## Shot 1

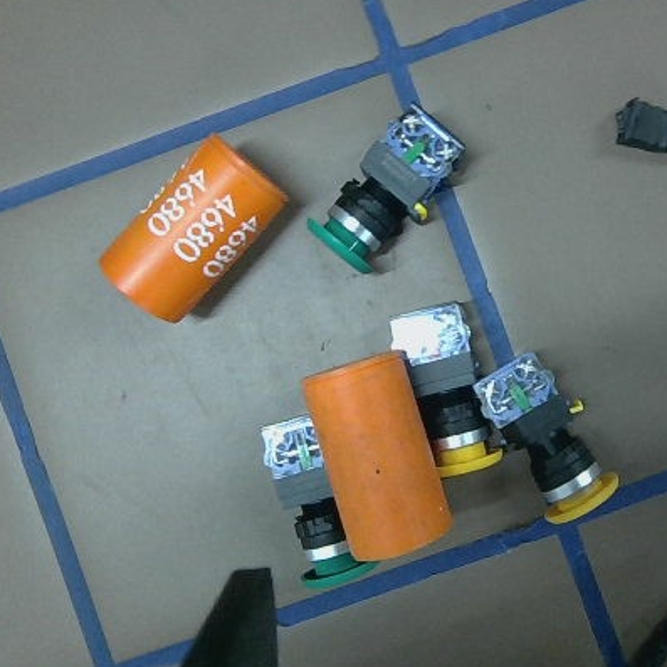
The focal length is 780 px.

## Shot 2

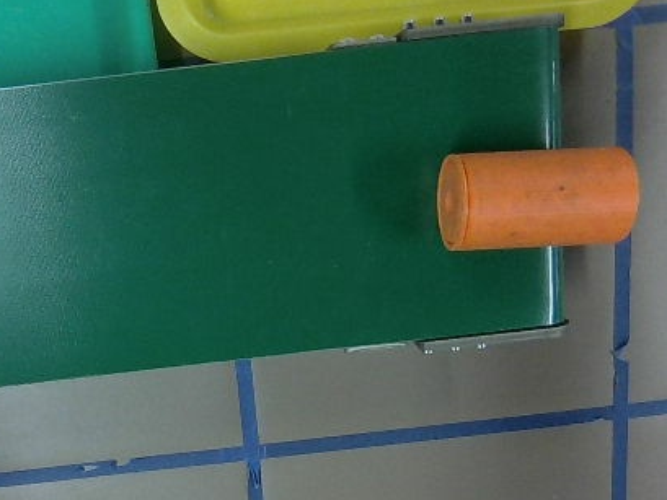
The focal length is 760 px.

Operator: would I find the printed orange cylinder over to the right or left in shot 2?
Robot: right
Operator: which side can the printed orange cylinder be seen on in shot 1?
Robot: left
